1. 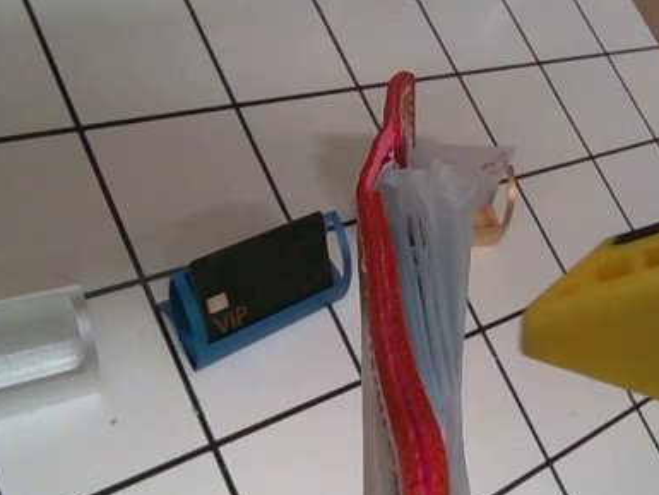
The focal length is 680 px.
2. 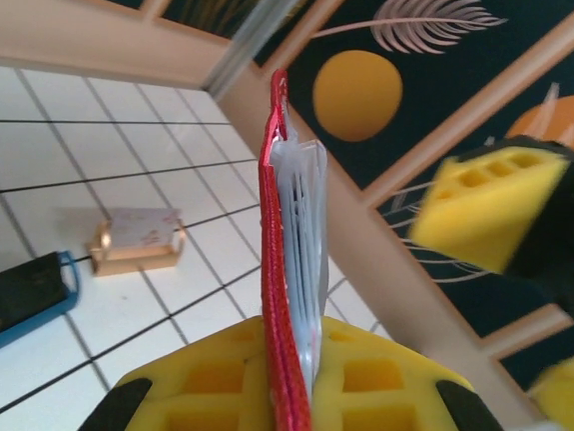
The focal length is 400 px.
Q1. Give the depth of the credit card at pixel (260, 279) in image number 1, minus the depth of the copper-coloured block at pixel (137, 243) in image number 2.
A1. -0.082 m.

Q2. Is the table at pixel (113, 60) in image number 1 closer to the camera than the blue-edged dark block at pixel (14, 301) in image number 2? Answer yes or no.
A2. No.

